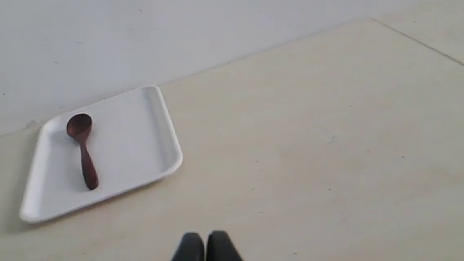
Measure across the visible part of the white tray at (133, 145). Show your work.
True span: about 19.6 cm
Opposite edges: (28, 176), (172, 126)
Span in pixels = sqrt((172 - 28)^2 + (176 - 126)^2) = 152 px
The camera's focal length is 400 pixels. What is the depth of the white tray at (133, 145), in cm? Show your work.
Distance from the camera = focal length * true span / span in pixels = 400 * 19.6 / 152 = 51.6 cm
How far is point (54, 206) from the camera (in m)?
0.471
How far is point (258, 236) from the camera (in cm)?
35.8
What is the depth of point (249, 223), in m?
0.373
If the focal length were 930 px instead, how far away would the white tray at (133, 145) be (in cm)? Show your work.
Distance from the camera = focal length * true span / span in pixels = 930 * 19.6 / 152 = 119.9 cm
